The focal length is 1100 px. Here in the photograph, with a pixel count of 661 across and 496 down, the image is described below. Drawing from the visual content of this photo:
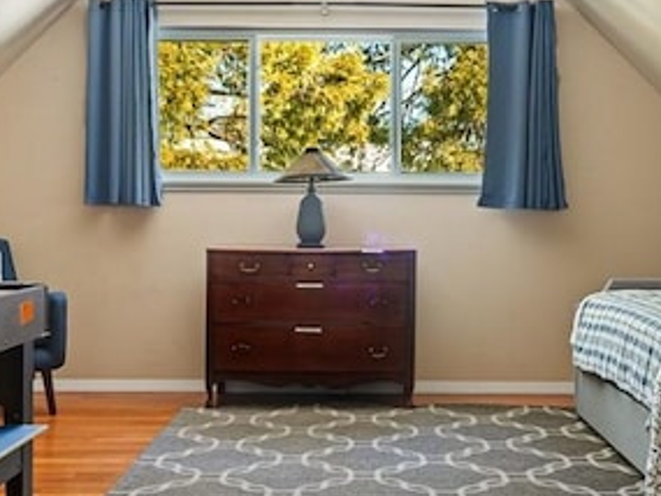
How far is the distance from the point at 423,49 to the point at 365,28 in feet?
1.12

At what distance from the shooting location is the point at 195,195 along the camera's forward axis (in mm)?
5891

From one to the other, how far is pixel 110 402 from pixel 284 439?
129cm

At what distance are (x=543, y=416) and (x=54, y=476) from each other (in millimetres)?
2251

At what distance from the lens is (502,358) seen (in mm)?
5842

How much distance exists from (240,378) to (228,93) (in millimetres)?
1606

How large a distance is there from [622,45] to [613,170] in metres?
0.67

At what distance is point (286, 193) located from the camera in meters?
5.90

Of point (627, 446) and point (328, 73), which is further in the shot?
point (328, 73)

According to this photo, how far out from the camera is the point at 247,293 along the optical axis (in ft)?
17.7

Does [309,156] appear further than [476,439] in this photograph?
Yes

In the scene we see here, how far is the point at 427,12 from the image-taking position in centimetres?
582

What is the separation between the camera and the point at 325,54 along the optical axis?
596 centimetres

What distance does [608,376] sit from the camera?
4261 mm

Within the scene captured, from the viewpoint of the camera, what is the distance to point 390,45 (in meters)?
5.92

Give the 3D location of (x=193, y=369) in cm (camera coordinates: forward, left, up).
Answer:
(591, 72, -64)

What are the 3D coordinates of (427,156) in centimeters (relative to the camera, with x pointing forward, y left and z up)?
(597, -53, 50)

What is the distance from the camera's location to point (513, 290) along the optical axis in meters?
5.83

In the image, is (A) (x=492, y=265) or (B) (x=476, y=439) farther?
(A) (x=492, y=265)

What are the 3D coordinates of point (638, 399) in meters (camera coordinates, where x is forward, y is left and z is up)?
(3.80, -1.07, -0.52)

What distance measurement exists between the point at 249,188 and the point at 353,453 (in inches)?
76.2
